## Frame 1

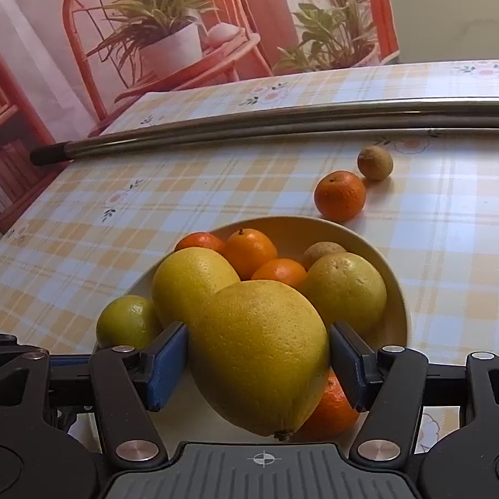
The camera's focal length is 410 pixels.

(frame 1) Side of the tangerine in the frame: right.
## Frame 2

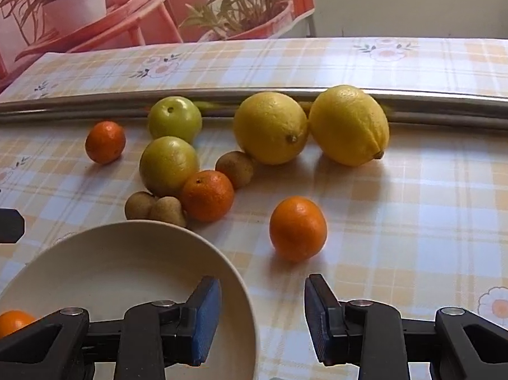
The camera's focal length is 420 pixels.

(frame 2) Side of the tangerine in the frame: left.
